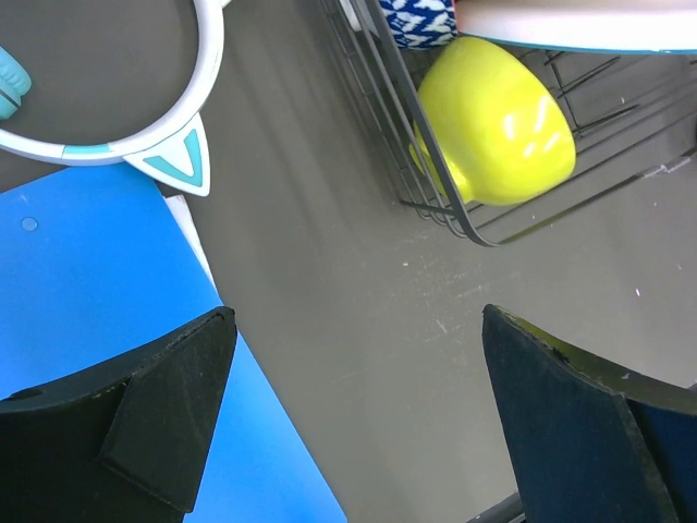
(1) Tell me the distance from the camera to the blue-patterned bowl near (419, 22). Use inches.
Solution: About 9.5 in.
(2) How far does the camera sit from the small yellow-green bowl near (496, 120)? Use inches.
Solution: About 8.8 in.
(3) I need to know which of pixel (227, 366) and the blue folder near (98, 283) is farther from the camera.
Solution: The blue folder near (98, 283).
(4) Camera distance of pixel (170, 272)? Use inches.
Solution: About 11.0 in.
